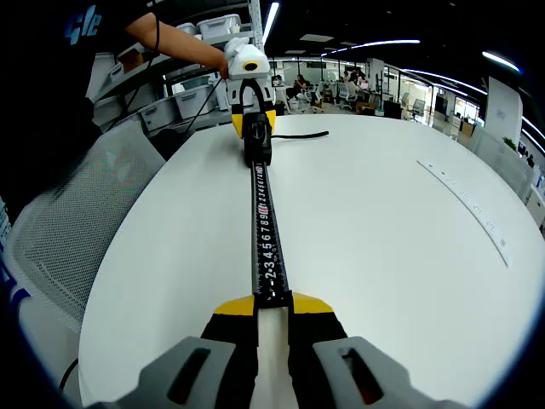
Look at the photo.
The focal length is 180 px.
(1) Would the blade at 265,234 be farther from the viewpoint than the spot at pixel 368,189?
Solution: no
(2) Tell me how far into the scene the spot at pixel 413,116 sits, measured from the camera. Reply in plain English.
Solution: The distance between the lens and the spot at pixel 413,116 is 141 inches.
